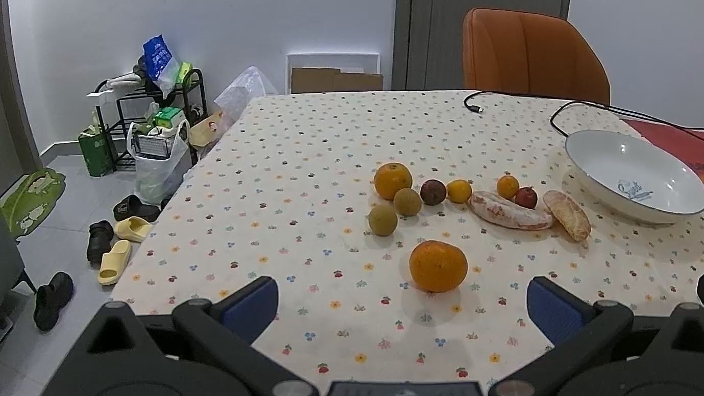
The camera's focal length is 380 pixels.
If you faced the camera, which of your ears, right or left, would be farther from the rack located at (x=194, y=80)?
left
Which side edge, right or left, would the white bowl located at (x=631, y=174) leave the frame through if it took the longest horizontal path out?
left
